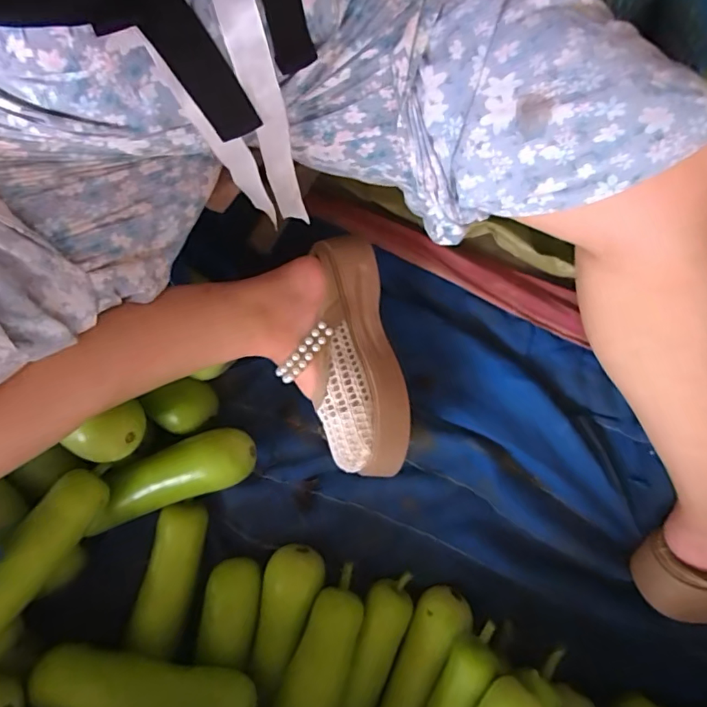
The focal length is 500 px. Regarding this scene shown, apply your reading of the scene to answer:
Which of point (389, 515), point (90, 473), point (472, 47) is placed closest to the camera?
point (472, 47)

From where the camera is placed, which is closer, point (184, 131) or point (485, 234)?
point (184, 131)

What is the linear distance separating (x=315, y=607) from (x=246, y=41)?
500mm

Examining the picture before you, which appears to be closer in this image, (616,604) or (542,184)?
(542,184)

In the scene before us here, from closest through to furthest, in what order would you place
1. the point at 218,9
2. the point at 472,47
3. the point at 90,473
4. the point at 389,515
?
the point at 218,9
the point at 472,47
the point at 90,473
the point at 389,515

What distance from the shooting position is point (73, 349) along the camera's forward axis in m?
0.389

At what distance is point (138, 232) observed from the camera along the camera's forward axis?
0.408 m

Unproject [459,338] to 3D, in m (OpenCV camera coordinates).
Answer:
(0.127, -0.019, 0.588)

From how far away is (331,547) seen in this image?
57.2 cm

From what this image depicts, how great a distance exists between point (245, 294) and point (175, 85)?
0.211 m

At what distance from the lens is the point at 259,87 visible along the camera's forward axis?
329mm

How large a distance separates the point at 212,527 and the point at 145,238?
0.327 metres

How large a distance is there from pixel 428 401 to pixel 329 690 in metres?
0.290

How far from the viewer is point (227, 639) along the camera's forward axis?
1.741ft

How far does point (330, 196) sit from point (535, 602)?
1.682 feet

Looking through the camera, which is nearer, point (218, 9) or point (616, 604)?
point (218, 9)

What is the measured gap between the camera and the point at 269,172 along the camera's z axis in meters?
0.423

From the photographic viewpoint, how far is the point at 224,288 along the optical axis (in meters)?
0.487

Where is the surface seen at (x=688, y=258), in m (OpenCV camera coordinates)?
(0.244, -0.069, 0.345)

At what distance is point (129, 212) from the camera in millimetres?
396

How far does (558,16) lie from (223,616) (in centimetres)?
60.0

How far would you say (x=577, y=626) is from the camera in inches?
21.07

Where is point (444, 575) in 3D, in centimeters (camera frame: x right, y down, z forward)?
(10.1, 23.8, 56.0)
